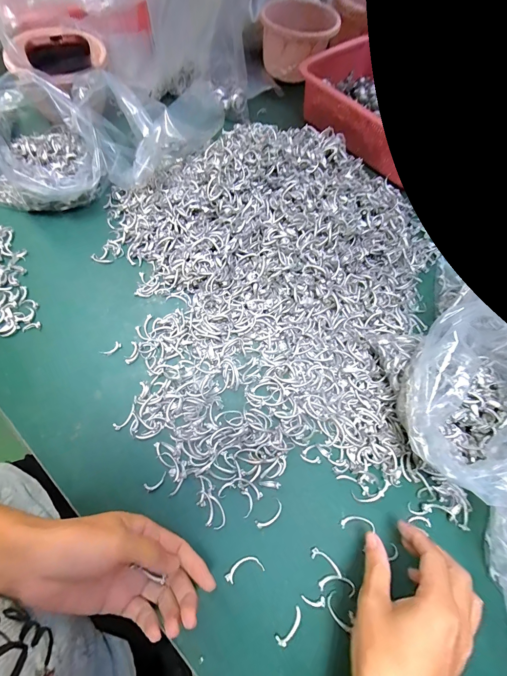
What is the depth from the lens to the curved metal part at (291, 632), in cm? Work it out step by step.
Edges: (301, 611), (277, 645)
True span across the line of sight ≈ 3.4 cm
Span in pixels = √((301 − 277)² + (645 − 611)²) = 42 px
Focal length ≈ 300 px
Distance from the camera = focal length × true span ÷ span in pixels = 300 × 3.4 ÷ 42 = 24.3 cm
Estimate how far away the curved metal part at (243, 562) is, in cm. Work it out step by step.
Edges: (224, 577), (260, 561)
True span across the line of sight ≈ 3.5 cm
Span in pixels = √((260 − 224)² + (577 − 561)²) = 39 px
Distance from the camera = focal length × true span ÷ span in pixels = 300 × 3.5 ÷ 39 = 26.9 cm
